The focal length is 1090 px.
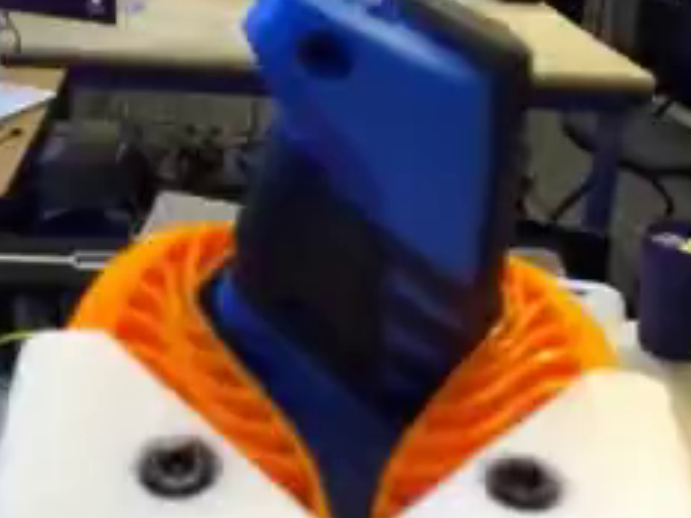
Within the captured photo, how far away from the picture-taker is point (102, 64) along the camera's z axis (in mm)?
1898

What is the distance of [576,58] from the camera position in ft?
7.77

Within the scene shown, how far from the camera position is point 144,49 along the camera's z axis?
1.93 metres

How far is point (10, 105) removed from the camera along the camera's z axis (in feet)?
5.06
